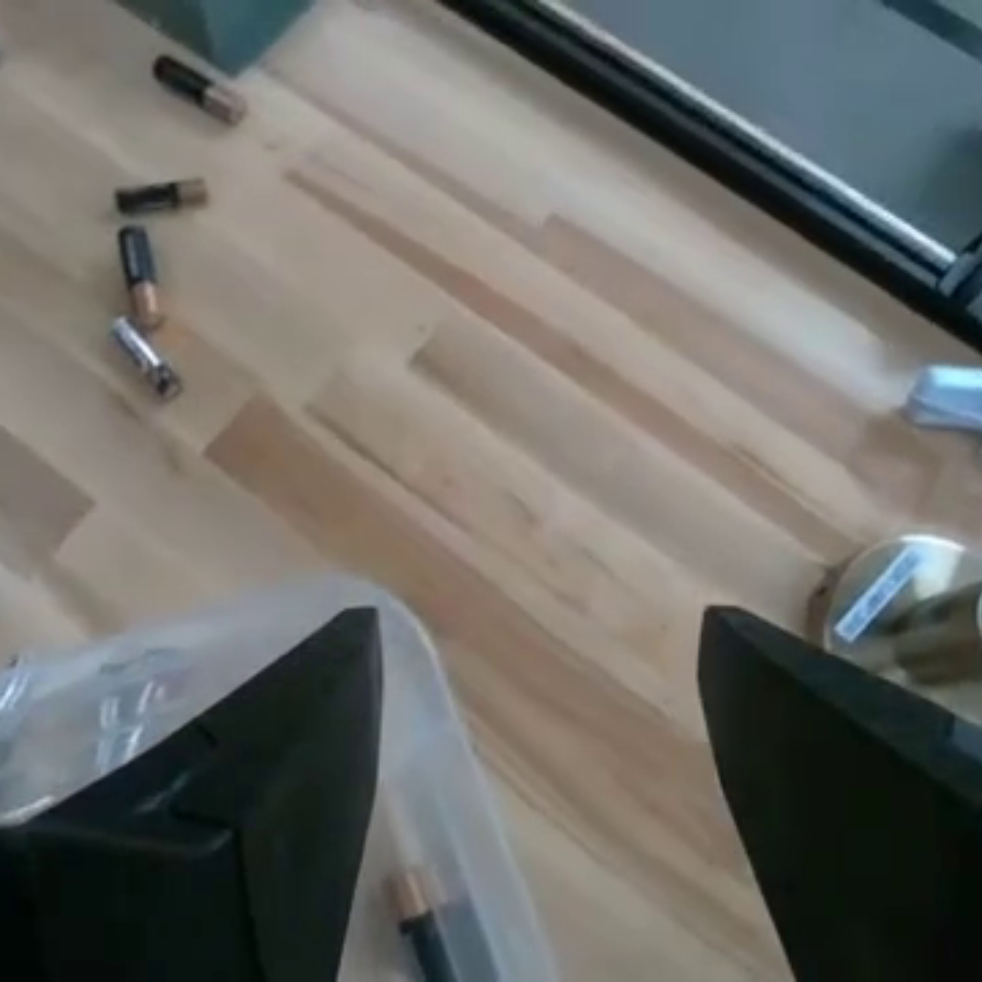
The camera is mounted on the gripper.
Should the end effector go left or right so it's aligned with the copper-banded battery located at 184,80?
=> To bring the tool in line with the copper-banded battery located at 184,80, nudge it left.
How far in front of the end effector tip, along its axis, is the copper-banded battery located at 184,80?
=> The axial distance from the jaws to the copper-banded battery located at 184,80 is 15.5 inches.
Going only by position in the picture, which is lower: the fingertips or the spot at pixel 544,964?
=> The spot at pixel 544,964 is lower in the picture.
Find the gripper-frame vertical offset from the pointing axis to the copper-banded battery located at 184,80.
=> For the arm to point straight at the copper-banded battery located at 184,80, its up/down shift in the gripper's own frame is 3.7 inches up.
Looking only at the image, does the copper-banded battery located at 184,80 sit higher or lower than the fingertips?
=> The copper-banded battery located at 184,80 is higher in the image.
